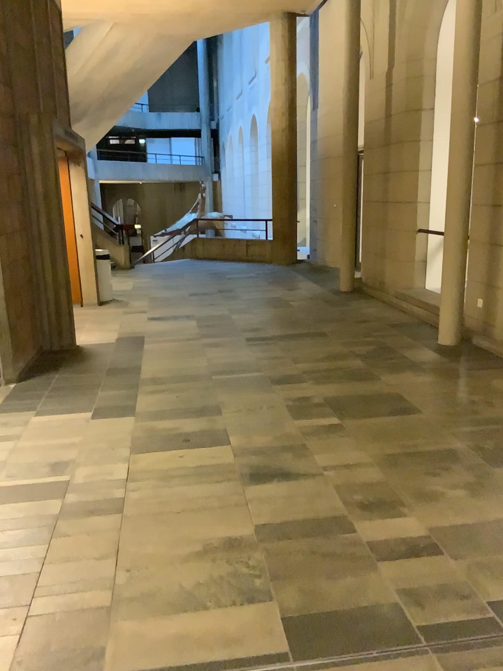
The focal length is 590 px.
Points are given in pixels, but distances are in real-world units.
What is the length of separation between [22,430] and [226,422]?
132cm

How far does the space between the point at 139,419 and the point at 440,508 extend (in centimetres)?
207

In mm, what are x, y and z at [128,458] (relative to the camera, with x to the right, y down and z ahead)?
(-710, 710, 3422)

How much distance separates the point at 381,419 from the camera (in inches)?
154

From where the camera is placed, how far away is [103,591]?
227 cm

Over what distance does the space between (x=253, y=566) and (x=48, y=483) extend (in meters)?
1.32

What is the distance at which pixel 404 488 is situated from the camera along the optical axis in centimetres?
299

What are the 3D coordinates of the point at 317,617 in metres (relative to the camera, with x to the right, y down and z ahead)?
(0.24, 1.00, 2.11)

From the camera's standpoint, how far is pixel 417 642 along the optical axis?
77.8 inches

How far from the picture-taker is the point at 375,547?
8.23 feet

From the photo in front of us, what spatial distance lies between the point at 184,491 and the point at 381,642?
1.32m

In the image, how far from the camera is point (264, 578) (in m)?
2.33

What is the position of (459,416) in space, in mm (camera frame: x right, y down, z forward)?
(1385, 541, 3927)

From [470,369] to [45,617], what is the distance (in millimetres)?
3835

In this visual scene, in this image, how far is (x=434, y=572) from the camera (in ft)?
7.66

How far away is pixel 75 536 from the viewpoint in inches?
104

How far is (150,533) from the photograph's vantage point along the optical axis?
2.65 m

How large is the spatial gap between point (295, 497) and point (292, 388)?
167cm
